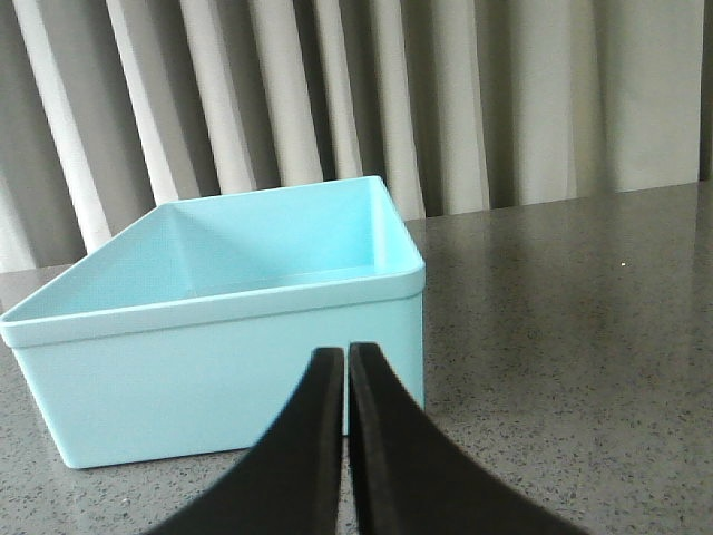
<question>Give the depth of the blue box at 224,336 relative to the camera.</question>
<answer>29.7 centimeters.</answer>
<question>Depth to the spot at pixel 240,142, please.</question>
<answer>74.0 centimeters.</answer>
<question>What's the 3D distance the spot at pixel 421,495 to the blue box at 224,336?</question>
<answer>24.7 centimeters.</answer>
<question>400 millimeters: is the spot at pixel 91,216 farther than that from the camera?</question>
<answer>Yes.</answer>
